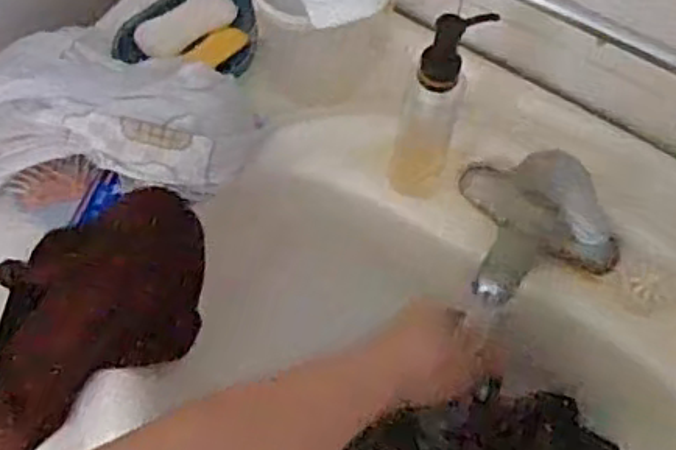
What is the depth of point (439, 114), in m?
0.573
